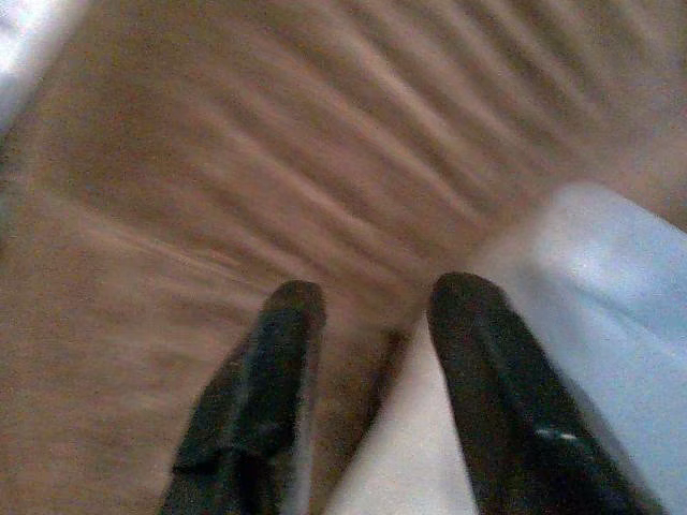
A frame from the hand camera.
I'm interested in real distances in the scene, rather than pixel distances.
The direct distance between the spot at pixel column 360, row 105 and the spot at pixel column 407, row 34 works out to 5.6 centimetres.
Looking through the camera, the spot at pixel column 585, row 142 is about 34.4 centimetres away.
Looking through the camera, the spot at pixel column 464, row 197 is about 35.7 centimetres away.
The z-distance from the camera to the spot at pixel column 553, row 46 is 29.5 centimetres.
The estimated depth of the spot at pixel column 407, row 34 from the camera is 29.1 centimetres.
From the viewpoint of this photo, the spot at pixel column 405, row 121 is 31.9 centimetres away.
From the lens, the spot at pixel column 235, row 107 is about 30.9 centimetres away.
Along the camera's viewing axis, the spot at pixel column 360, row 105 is 31.2 centimetres out.
